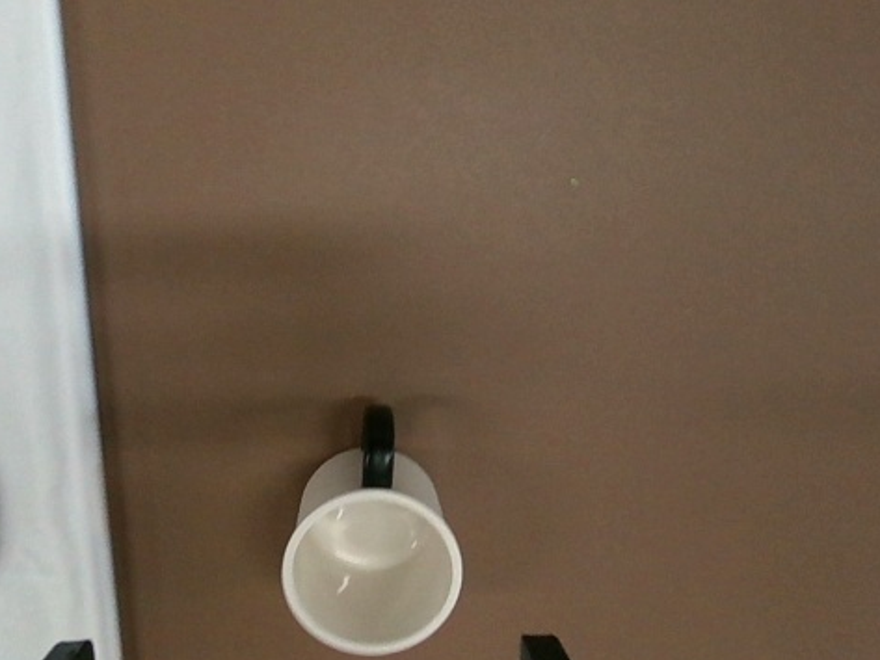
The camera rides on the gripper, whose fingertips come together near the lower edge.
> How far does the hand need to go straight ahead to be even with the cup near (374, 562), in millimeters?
289 millimeters
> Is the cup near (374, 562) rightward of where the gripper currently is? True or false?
true
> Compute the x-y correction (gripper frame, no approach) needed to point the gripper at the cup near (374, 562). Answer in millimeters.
right 25 millimeters, down 86 millimeters
